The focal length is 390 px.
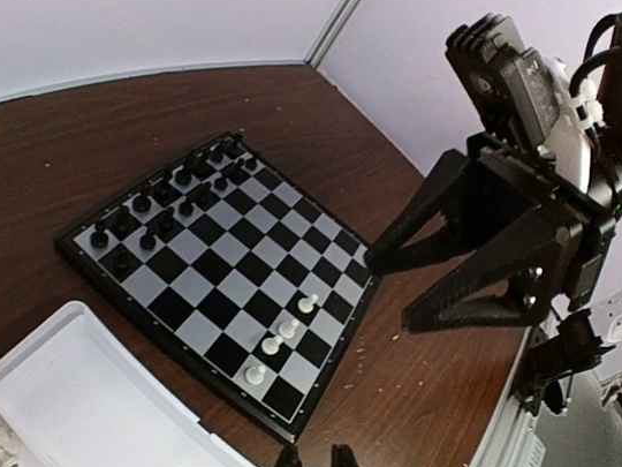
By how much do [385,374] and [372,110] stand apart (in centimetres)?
61.1

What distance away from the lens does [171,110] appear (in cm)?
50.5

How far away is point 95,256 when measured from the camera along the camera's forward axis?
0.312 meters

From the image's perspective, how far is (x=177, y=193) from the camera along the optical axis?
0.401 metres

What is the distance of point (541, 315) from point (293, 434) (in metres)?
0.231

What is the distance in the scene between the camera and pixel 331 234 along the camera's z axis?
48.1 centimetres

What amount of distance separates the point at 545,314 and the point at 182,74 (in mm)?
599

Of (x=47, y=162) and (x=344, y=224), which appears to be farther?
(x=344, y=224)

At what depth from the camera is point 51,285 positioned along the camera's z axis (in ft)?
0.951

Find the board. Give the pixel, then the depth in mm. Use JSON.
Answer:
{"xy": [221, 250], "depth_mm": 385}

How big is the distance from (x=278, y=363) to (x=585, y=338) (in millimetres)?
444

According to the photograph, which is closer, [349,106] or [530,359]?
[530,359]

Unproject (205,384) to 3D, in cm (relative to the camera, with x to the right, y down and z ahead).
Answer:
(-9.1, 12.8, 30.6)

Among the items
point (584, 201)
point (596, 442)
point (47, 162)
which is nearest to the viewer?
point (584, 201)

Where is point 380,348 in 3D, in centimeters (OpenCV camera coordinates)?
(8.1, 13.3, 43.0)

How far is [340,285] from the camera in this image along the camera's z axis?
1.428 ft

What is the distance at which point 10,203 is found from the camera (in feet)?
1.014

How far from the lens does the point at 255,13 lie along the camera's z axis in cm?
62.4
